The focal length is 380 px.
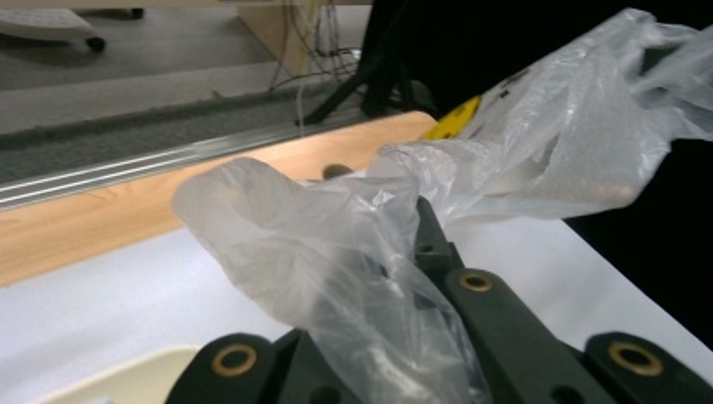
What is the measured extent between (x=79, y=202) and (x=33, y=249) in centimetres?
6.1

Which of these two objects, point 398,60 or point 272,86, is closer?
point 398,60

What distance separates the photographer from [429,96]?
150.3 centimetres

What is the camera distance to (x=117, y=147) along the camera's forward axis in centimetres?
115.2

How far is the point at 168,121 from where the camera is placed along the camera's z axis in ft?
4.209

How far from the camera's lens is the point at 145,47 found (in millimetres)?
1504

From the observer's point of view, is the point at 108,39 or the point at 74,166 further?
the point at 108,39

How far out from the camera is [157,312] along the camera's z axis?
0.313 m

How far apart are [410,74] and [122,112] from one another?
1.058 m

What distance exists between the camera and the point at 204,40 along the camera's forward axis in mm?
1658

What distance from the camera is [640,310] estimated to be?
0.480 metres

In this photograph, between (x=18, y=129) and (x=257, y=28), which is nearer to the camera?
(x=18, y=129)

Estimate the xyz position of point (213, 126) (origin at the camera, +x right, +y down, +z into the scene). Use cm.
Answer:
(-50.8, -27.0, 133.0)

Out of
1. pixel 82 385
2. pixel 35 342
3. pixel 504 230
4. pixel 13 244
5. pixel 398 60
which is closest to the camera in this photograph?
pixel 82 385

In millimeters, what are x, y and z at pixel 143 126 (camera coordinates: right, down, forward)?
(-707, -252, 1235)

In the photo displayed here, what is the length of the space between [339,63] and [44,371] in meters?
1.763

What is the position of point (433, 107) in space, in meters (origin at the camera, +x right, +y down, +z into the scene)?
(0.305, -0.378, 1.503)

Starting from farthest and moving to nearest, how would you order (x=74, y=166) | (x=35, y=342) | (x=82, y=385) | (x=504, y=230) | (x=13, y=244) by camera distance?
1. (x=74, y=166)
2. (x=504, y=230)
3. (x=13, y=244)
4. (x=35, y=342)
5. (x=82, y=385)

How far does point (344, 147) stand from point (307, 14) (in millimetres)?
1113

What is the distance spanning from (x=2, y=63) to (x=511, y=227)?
1642mm

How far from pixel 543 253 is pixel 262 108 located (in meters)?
1.226

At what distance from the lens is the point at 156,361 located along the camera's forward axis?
209 mm

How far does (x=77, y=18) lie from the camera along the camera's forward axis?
53.07 inches
